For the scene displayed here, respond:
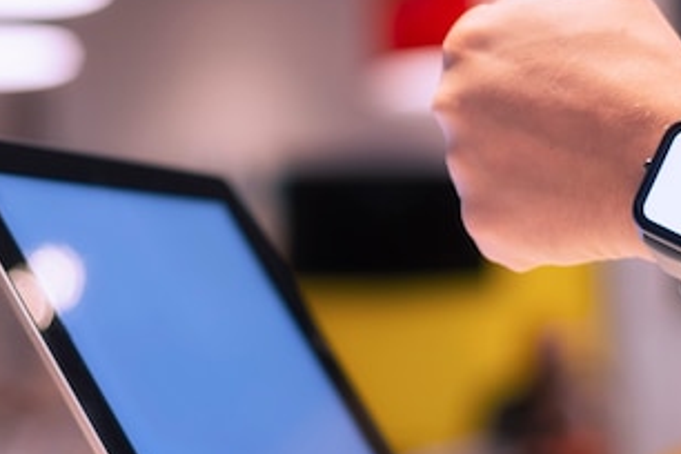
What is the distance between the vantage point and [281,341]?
1427 millimetres

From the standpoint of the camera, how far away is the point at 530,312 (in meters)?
10.7

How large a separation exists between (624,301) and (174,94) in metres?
5.17

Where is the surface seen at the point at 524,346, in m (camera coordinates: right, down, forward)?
(0.93, 0.61, 9.91)

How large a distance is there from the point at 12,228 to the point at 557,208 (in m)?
0.33

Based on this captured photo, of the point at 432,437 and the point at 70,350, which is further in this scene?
the point at 432,437

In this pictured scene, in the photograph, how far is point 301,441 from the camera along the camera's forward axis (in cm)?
136

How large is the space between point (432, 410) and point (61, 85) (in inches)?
108

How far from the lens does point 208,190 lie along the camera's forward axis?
1479 mm

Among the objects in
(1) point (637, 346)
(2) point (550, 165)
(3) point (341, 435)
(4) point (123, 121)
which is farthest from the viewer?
(4) point (123, 121)

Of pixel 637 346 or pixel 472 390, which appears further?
pixel 472 390

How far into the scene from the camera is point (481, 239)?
117 cm

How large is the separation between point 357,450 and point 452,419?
910 cm

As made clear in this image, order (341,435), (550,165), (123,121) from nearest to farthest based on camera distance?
1. (550,165)
2. (341,435)
3. (123,121)

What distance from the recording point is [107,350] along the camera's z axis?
1.21 metres

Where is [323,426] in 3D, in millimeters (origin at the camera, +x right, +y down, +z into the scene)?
(-12, 142, 1401)

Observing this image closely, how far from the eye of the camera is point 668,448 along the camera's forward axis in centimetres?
422

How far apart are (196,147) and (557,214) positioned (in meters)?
8.13

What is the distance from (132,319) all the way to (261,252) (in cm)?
24

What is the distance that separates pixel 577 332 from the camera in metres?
10.6

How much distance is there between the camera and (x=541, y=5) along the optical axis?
3.69ft

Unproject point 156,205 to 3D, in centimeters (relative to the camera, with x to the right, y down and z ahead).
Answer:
(-13, -2, 140)
